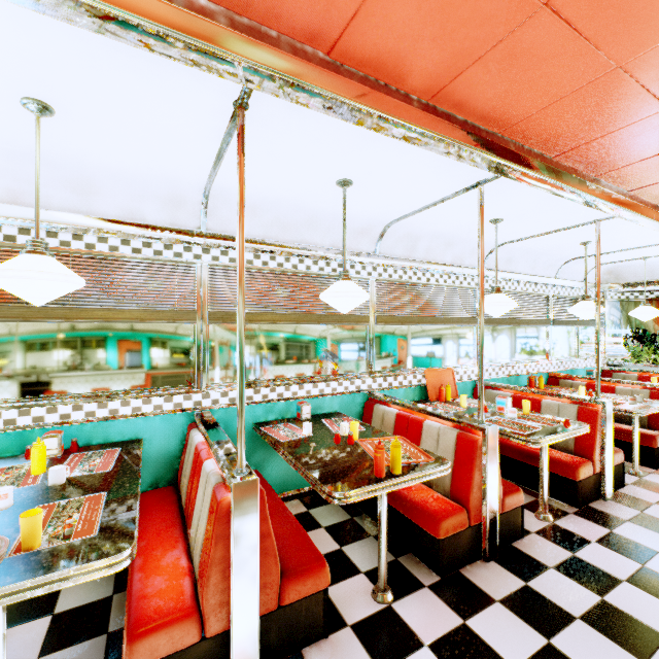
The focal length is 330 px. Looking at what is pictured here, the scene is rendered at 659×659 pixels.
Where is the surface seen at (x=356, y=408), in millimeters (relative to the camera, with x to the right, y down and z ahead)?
(333, 962, 4023)

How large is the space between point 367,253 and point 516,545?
321cm

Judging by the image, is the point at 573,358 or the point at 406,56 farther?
the point at 573,358

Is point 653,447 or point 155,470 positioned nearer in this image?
point 155,470

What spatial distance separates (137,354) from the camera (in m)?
2.95

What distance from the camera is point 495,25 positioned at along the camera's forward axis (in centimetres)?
146

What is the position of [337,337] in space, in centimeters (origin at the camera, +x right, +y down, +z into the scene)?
(9, 9, 393)

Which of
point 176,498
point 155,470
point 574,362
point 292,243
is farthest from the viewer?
point 574,362

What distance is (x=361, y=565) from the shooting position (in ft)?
8.59

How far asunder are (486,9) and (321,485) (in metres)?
2.51

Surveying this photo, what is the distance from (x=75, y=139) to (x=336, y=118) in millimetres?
1706

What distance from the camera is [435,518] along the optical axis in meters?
2.51

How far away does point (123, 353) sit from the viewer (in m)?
2.90

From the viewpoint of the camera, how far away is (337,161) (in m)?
2.42

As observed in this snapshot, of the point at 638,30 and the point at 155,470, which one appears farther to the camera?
the point at 155,470

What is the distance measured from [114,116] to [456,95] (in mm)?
1985

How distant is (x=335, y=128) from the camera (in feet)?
6.64

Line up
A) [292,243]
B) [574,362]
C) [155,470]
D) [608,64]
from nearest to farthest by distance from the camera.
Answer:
[608,64]
[155,470]
[292,243]
[574,362]

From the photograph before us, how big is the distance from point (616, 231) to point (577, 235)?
40cm

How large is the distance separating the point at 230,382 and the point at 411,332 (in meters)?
2.47

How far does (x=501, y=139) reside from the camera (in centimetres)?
230

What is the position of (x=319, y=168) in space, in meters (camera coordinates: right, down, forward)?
(-0.08, -1.24, 2.53)

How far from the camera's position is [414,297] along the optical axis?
4.43 m
